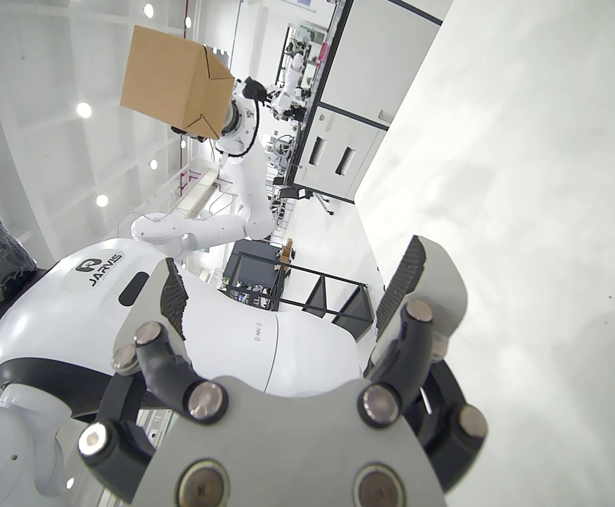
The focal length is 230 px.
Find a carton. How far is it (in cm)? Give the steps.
Pixel: (175, 79)
Edge pixels: (165, 123), (189, 40)
Apparent size = √((189 - 165)² + (123 - 40)²) = 86 px
Actual size ≈ 8.2 cm
Depth = focal length · actual size / apparent size = 230 · 8.2 / 86 = 21.9 cm
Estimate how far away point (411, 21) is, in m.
0.680
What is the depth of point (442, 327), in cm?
7.7
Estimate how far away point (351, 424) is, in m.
0.054
